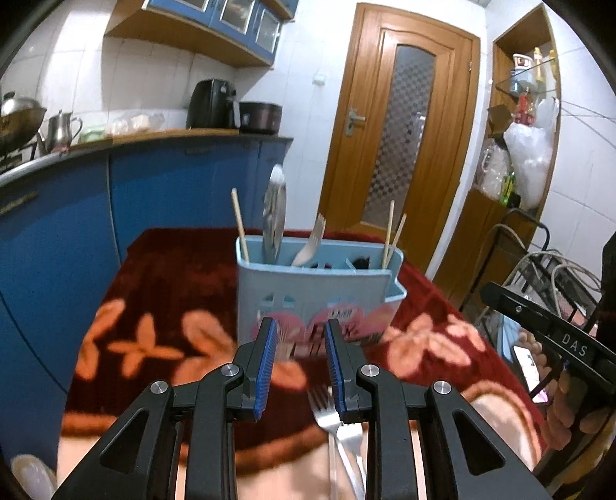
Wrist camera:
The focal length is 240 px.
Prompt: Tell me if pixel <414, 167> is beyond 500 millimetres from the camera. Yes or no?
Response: Yes

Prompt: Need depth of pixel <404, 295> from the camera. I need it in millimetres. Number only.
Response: 261

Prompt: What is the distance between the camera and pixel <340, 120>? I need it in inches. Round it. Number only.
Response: 50

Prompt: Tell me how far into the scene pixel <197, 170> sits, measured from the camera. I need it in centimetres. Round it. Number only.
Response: 75

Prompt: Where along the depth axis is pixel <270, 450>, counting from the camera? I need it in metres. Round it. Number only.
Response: 0.15

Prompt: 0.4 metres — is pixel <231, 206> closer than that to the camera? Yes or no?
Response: No

